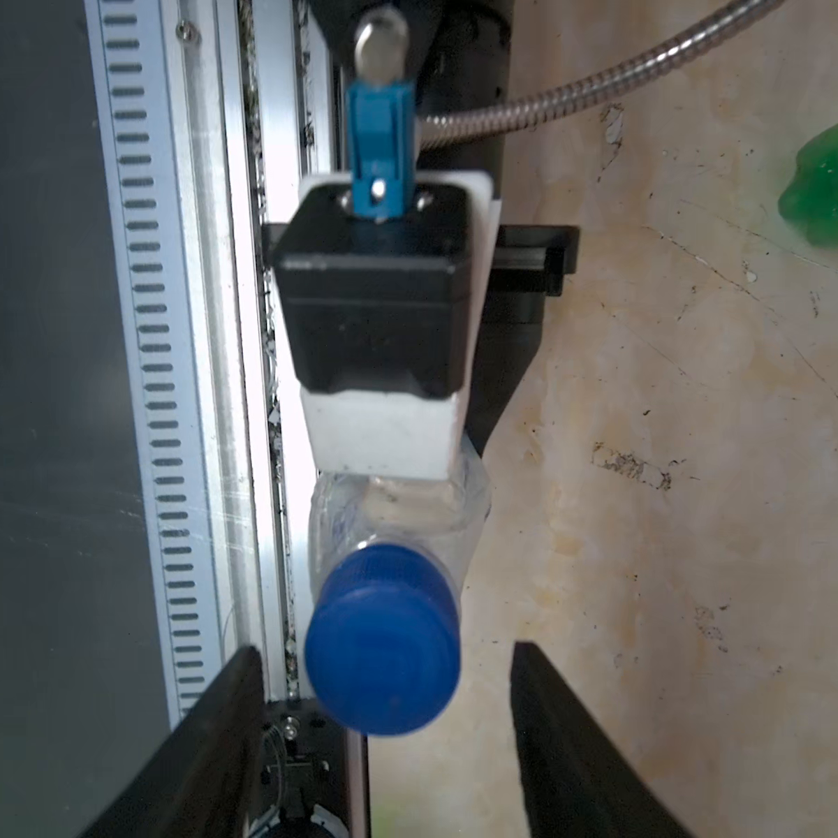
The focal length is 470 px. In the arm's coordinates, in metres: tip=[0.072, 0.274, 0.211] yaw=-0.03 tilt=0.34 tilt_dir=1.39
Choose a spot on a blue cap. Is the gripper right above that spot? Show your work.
Blue cap: pixel (380, 644)
Where the gripper would land: (391, 679)
Error right in the picture ~ -0.002 m
Error up in the picture ~ 0.008 m
Picture right, in the arm's axes = (cos(yaw), sin(yaw)) = (cos(-0.03), sin(-0.03)) = (1.000, -0.030)
Picture up, in the arm's axes = (-sin(yaw), cos(yaw)) = (0.030, 1.000)
Move = error right * picture right + error up * picture up = -0.002 * (1.000, -0.030) + 0.008 * (0.030, 1.000) = (-0.002, 0.008) m
Goal = tip + move = (0.072, 0.274) + (-0.002, 0.008) = (0.070, 0.282) m
Distance to move = sqrt((-0.002)**2 + 0.008**2) = 0.008 m
Lined up (within 0.02 m)? 0.008 < 0.02, so yes
